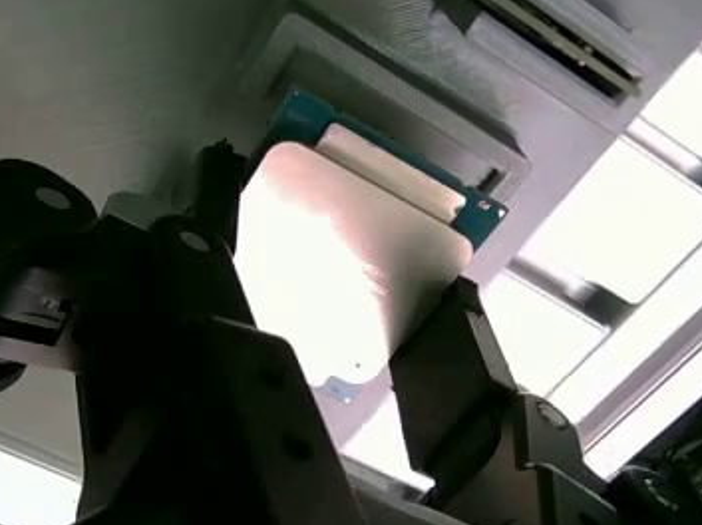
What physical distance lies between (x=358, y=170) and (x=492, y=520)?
0.067m

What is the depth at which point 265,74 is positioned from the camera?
14.8 cm

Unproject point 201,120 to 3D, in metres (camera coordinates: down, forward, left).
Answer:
(-0.029, 0.162, 0.031)

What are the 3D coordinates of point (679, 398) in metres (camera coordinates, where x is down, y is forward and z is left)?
(0.037, 0.218, -0.087)

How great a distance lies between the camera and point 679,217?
0.191 meters

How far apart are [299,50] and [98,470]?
3.28 inches

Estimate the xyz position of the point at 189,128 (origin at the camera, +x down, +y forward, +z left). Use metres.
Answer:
(-0.028, 0.163, 0.034)

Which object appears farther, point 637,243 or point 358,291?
point 637,243

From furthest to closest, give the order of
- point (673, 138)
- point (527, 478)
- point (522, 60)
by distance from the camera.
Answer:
point (673, 138), point (522, 60), point (527, 478)

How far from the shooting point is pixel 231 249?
12.6 centimetres

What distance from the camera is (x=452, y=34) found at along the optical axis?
15.8cm

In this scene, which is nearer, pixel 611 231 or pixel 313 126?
pixel 313 126

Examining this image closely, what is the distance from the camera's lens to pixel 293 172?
14.0cm

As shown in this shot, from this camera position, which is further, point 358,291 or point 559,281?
point 559,281

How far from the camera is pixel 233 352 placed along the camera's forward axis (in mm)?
90

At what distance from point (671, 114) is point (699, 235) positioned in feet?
0.107

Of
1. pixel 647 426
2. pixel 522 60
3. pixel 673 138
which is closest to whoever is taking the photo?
pixel 522 60

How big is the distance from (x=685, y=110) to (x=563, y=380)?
0.075 meters

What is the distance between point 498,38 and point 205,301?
68mm

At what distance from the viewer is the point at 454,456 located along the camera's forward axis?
5.13 inches

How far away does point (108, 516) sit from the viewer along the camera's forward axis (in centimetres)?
7.3

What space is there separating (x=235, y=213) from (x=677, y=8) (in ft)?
0.307

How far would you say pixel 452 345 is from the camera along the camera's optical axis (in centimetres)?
14.6
